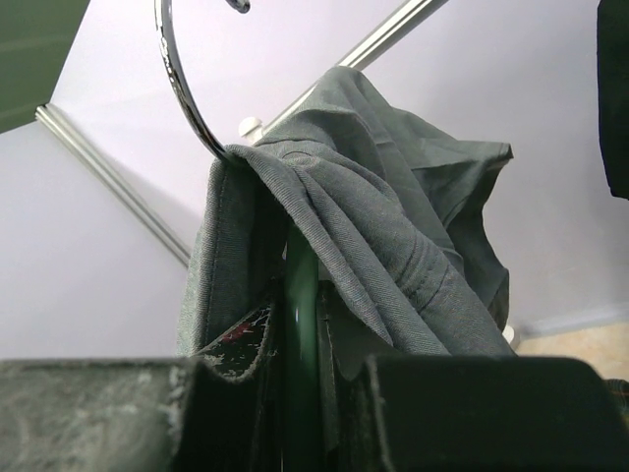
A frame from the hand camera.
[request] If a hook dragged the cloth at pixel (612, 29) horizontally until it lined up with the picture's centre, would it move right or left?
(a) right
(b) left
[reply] (b)
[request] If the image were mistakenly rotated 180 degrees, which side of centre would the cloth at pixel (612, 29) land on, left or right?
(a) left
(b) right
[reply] (a)
